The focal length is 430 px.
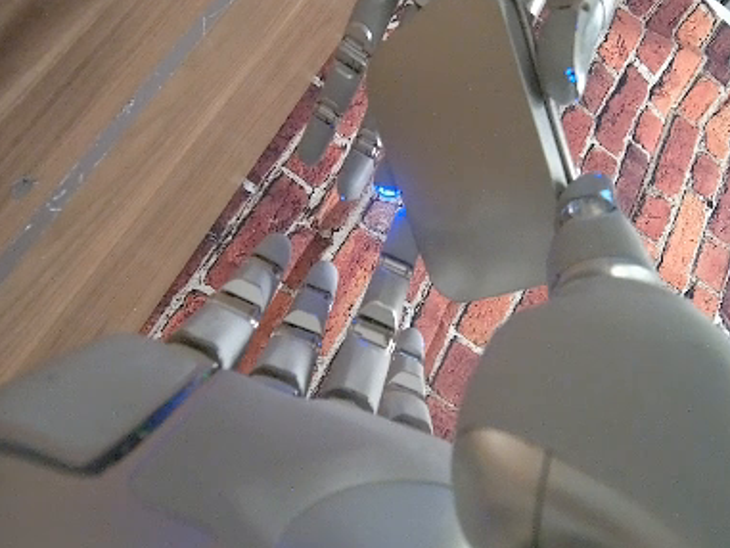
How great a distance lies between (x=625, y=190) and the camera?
73.3 cm

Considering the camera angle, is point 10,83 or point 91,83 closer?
point 10,83

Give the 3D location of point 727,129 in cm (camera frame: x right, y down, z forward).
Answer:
(70.4, -25.8, 79.8)

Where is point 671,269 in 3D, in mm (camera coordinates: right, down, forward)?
(532, -7, 704)

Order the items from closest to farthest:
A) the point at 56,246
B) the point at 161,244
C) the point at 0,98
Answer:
the point at 0,98 → the point at 56,246 → the point at 161,244

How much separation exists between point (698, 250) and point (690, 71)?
343mm

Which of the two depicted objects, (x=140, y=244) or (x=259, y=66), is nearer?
(x=140, y=244)

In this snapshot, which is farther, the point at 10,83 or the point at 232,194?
the point at 232,194

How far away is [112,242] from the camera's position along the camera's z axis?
39.6 centimetres

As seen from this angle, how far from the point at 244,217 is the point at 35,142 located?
0.33 m

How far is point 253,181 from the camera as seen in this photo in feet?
2.03

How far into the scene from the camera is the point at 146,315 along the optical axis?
0.53 meters

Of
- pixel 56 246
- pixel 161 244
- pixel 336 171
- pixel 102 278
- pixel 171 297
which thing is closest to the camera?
pixel 56 246

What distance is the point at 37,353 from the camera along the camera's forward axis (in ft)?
1.22

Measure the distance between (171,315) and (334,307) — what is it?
7.92 inches

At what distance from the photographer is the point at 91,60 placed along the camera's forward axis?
28.2 centimetres

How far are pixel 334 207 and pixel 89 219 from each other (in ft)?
1.07

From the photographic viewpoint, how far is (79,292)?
38.6 centimetres

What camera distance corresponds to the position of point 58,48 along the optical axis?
259 millimetres

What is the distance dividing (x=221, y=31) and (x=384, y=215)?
30.1 cm

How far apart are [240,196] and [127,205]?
225mm

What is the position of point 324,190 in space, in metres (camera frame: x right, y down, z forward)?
(-0.055, -0.109, 0.632)

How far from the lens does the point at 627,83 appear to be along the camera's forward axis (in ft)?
2.61
